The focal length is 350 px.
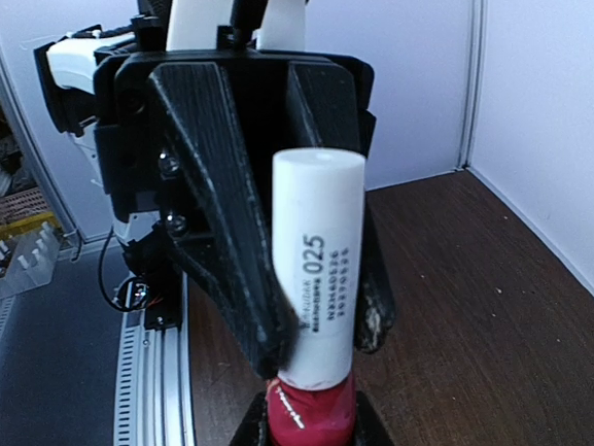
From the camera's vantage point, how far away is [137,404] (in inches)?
17.28

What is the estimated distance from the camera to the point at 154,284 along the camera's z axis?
22.77 inches

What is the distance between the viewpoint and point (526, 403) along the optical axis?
0.369m

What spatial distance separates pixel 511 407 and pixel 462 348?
0.391ft

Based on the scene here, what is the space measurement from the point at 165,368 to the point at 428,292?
44.4 cm

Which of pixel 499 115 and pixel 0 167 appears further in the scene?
pixel 0 167

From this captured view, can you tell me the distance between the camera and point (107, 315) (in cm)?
57.5

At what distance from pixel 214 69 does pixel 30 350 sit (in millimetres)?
718

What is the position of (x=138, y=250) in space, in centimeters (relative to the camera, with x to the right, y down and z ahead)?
(-24.8, 4.3, 50.8)

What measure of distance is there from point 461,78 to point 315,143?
0.825 metres

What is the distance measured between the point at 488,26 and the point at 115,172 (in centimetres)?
82.9

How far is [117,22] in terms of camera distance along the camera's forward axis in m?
0.504

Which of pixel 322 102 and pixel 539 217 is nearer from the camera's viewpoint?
pixel 322 102

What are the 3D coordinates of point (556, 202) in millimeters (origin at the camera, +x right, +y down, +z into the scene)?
(524, -42, 572)

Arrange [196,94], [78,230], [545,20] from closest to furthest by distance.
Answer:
[196,94] → [545,20] → [78,230]

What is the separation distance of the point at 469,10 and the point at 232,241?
845 mm

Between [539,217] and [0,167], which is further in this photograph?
[0,167]

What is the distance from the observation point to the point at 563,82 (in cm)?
47.7

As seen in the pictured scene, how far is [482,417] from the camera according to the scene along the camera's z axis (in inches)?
14.60

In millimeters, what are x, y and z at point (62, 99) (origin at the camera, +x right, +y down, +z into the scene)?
(-289, -151, 344)

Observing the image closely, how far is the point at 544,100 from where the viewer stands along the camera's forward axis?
0.540 metres

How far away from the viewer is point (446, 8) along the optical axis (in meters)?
0.616

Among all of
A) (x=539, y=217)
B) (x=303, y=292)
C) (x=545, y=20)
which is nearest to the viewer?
(x=303, y=292)
